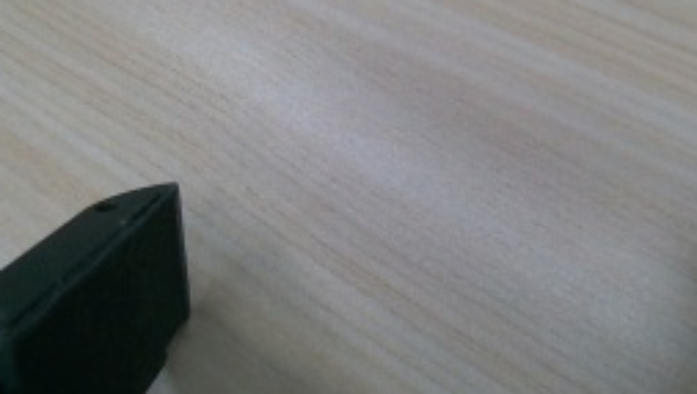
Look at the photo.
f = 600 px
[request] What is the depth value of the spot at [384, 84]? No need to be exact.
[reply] 12 centimeters.
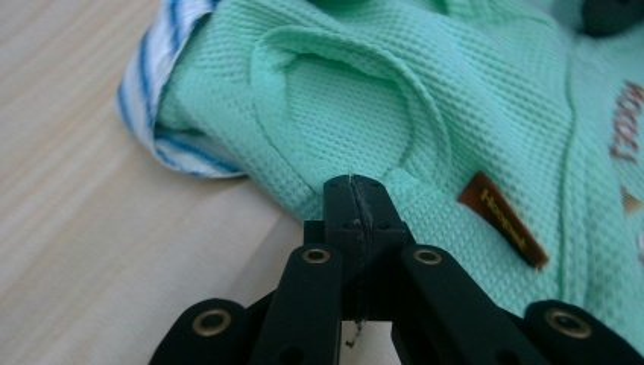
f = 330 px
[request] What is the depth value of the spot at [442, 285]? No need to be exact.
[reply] 6 centimeters.
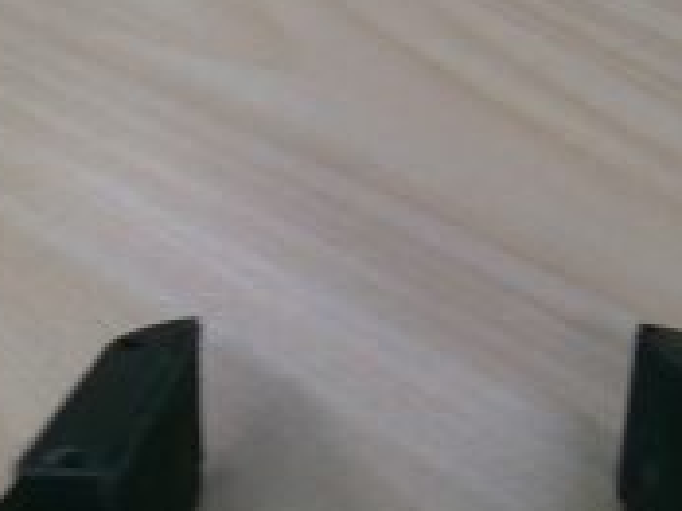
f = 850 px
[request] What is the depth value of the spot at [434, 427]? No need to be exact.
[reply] 11 centimeters.
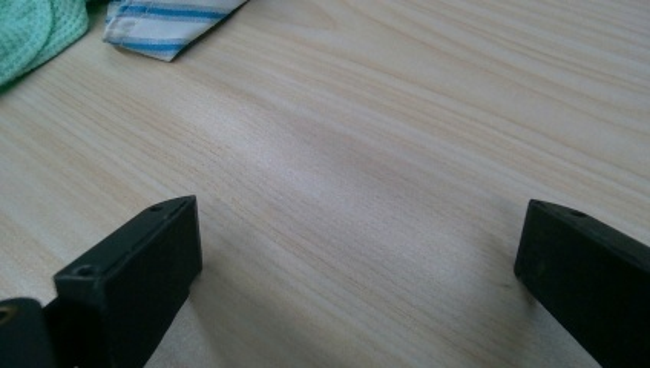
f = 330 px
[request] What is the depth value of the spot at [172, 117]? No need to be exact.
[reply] 12 centimeters.
